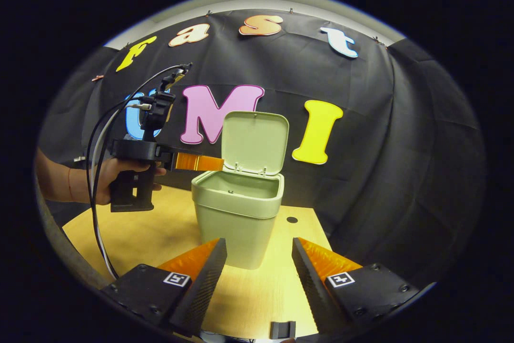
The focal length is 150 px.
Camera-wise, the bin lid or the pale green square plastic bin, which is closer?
the pale green square plastic bin
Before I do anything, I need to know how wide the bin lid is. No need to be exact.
19 cm
